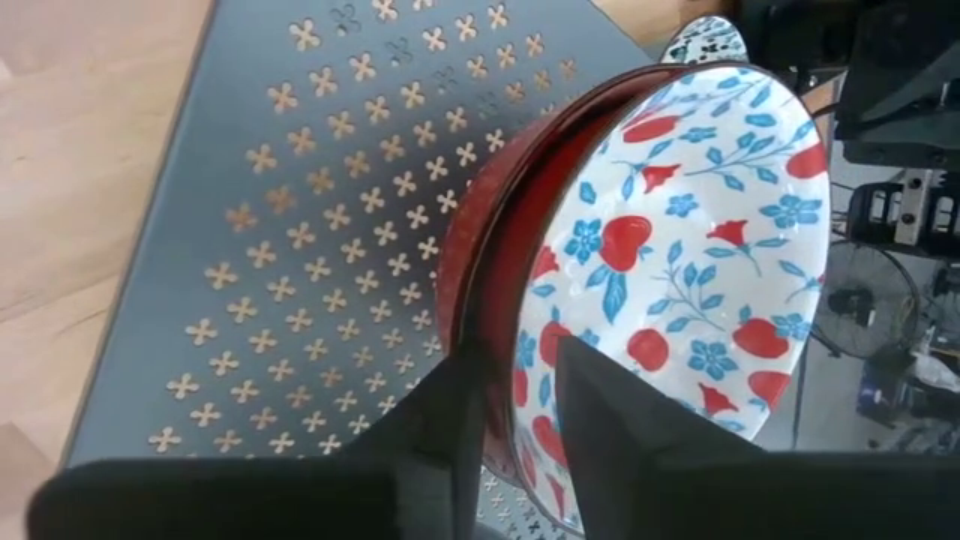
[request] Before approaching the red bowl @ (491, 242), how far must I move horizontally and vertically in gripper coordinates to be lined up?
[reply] Left 0.8 centimetres; up 2.5 centimetres.
